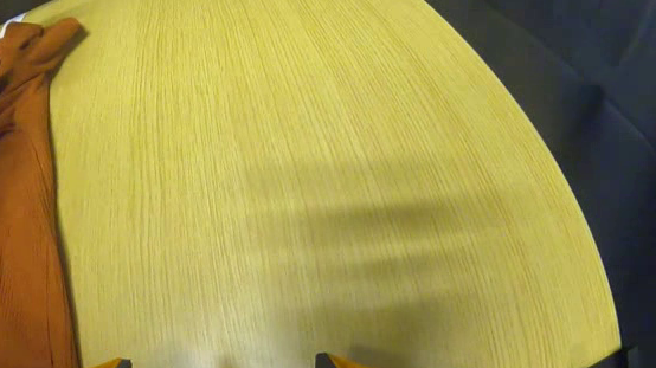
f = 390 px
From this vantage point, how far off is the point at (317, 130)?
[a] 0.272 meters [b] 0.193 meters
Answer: a
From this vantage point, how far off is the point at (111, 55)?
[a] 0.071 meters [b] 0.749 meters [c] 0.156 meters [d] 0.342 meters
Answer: d
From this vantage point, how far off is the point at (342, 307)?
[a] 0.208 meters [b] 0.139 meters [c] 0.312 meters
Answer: a
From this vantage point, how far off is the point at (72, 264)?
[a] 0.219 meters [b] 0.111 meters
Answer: a
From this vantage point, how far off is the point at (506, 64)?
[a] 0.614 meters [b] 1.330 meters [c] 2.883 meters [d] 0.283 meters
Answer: a
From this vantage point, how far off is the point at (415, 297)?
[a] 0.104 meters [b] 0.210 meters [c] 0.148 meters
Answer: b
